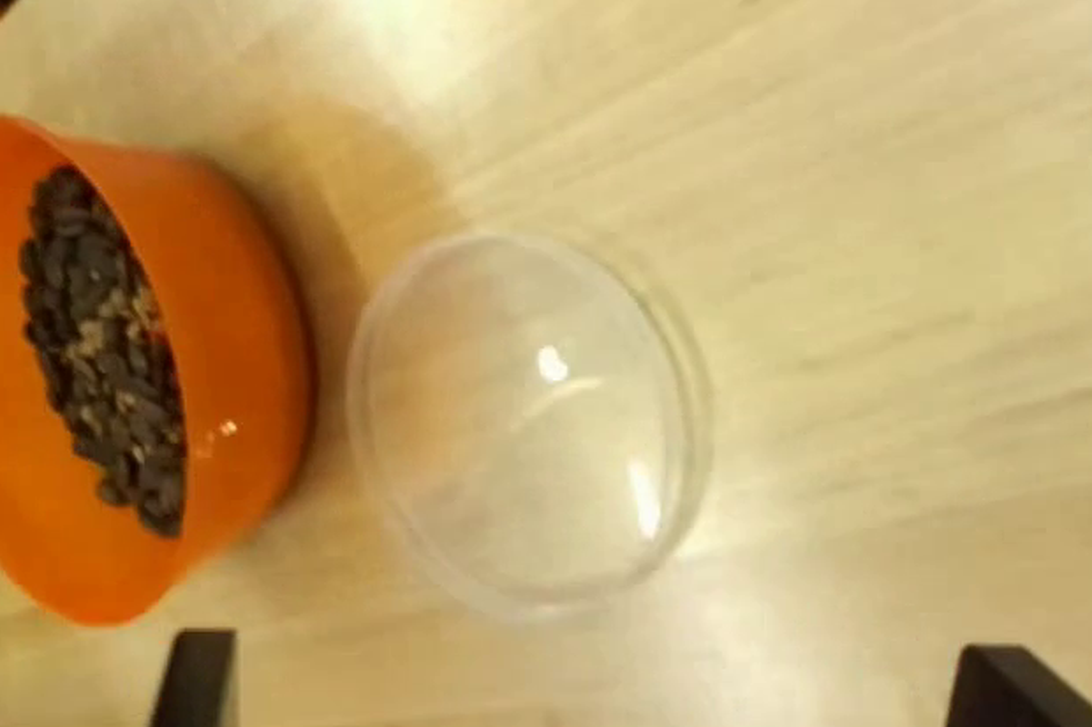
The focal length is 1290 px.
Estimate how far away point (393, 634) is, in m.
0.309
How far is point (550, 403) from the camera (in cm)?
25.3
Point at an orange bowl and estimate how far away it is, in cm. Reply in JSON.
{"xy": [69, 544], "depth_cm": 32.4}
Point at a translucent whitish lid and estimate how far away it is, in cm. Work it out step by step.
Pixel: (523, 398)
Edge pixels: (411, 257), (635, 582)
Apparent size = √((635 - 411)² + (582 - 257)²) = 395 px
Physical size ≈ 8.0 cm
Distance = focal length · physical size / apparent size = 1290 · 8.0 / 395 = 26.1 cm
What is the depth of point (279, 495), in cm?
30.4
